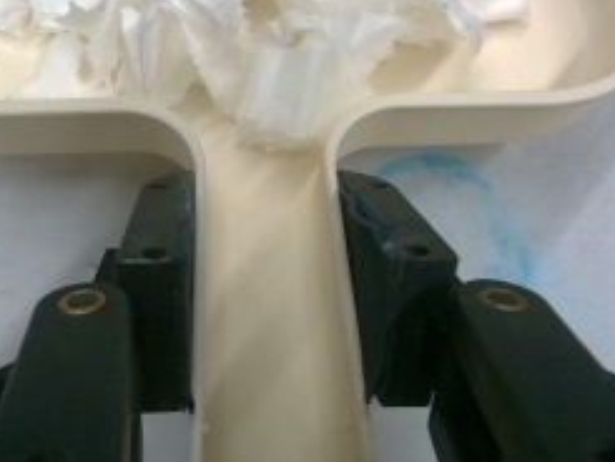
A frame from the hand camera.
From the lens, the cream plastic dustpan at pixel (16, 129) is about nine centimetres away.
The cream plastic dustpan at pixel (16, 129) and the surface at (397, 362) sit about eight centimetres from each other.
The nearer to the camera, of the surface at (212, 109) and the surface at (151, 259), is the surface at (151, 259).
The vector from the surface at (151, 259) to the surface at (335, 420) has a length of four centimetres.
